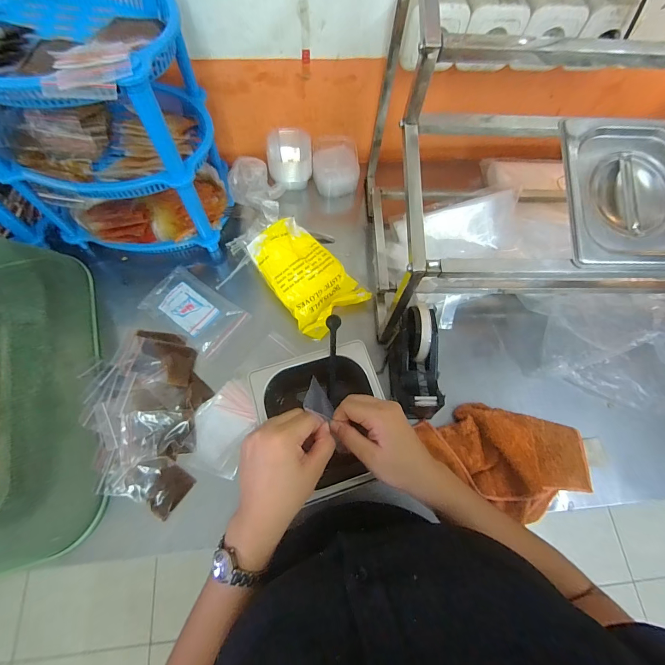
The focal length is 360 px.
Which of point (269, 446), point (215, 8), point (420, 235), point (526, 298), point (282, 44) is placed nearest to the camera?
point (269, 446)

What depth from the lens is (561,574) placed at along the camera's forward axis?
1.131 ft

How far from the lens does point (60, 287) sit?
1.766 feet

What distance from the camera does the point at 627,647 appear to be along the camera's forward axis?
0.308 meters

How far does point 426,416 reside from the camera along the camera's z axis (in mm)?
545

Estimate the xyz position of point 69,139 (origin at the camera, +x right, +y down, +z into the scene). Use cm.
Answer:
(-35.2, -25.8, 47.6)

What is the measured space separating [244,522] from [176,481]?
9.69 inches

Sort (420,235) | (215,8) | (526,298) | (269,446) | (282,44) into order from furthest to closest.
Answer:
(526,298)
(282,44)
(215,8)
(420,235)
(269,446)

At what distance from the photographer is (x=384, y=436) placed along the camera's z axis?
1.091 ft

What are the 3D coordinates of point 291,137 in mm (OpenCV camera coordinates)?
(-74, -348, 636)

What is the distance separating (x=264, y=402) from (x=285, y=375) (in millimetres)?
45

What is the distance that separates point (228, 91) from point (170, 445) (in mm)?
556

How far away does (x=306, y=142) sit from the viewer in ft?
2.103

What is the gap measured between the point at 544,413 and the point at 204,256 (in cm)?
64.0

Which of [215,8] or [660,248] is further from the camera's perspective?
[215,8]

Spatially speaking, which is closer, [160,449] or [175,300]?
[160,449]

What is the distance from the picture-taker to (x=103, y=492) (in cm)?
47.6

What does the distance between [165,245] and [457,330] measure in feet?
1.680

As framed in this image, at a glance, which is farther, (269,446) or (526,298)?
(526,298)

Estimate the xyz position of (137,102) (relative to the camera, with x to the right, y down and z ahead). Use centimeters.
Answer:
(-20.1, -23.7, 36.7)

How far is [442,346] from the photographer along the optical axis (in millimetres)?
607

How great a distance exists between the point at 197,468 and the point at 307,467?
269mm

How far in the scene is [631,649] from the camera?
12.07 inches
